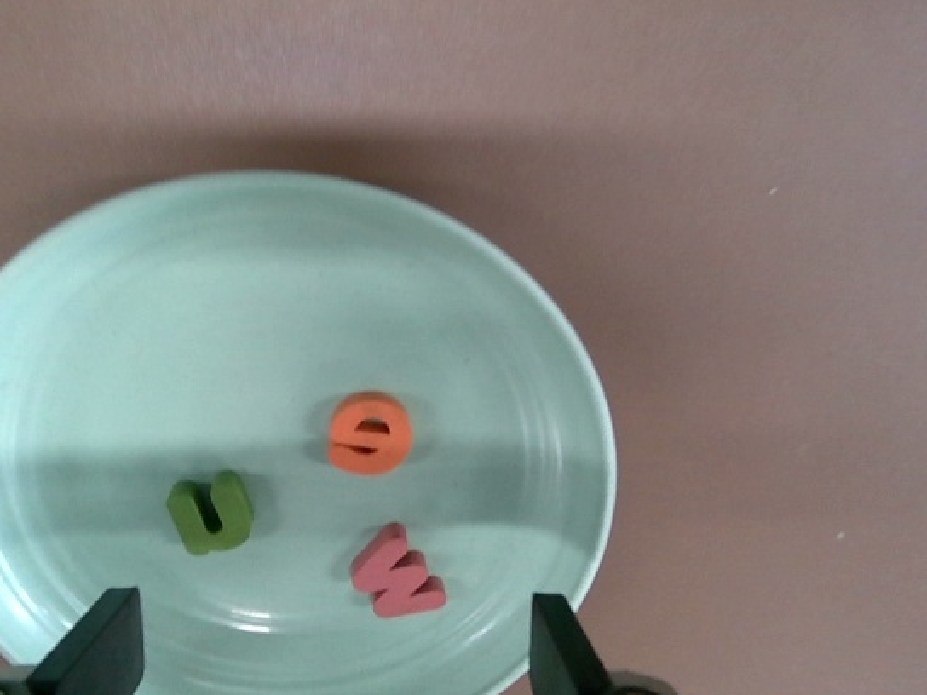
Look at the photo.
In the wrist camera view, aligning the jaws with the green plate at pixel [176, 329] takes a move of 0.05 m to the left and 0.07 m up.
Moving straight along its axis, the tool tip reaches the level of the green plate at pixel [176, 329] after 0.04 m.
